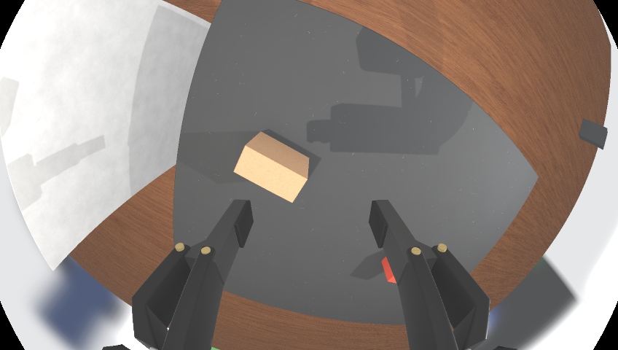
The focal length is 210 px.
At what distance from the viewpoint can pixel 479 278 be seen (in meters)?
1.715

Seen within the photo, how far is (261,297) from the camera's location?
0.488 m

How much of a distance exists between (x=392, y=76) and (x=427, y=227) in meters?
0.303

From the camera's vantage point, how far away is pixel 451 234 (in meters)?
0.387

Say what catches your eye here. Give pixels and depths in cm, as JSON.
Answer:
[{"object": "box", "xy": [273, 166], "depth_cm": 24.5}]

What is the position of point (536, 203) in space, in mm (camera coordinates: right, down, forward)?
(2499, 309, 1277)

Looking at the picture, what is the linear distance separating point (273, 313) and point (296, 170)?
2.269 meters

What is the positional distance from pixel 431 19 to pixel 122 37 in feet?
4.549

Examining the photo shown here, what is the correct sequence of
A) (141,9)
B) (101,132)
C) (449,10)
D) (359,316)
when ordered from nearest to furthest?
(141,9)
(101,132)
(359,316)
(449,10)

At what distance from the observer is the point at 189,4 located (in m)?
0.785

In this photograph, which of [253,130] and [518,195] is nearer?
[253,130]

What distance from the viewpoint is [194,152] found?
0.323 metres

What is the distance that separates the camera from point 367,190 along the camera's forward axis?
344mm

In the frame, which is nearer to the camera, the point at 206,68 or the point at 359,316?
the point at 206,68

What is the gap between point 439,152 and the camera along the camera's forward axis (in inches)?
12.25

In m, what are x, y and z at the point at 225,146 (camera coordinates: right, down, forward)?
(-0.136, -0.047, 0.318)

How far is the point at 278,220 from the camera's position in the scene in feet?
1.228

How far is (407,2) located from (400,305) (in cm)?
140.2
